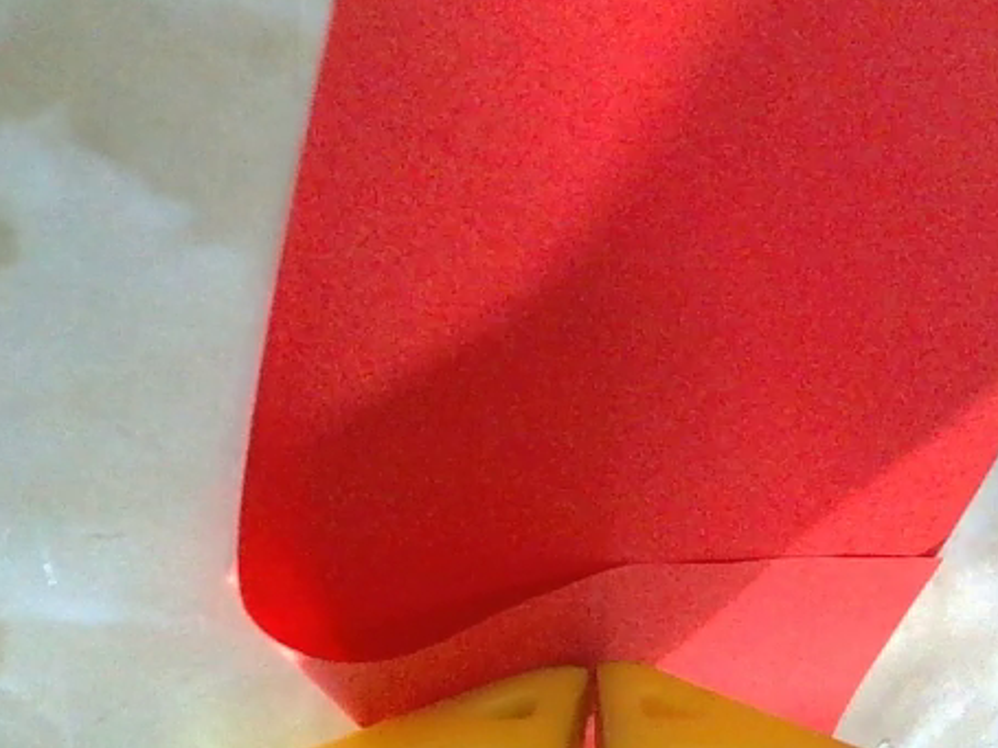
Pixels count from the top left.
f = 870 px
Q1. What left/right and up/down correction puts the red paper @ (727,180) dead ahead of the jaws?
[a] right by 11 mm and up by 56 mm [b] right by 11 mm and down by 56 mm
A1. a

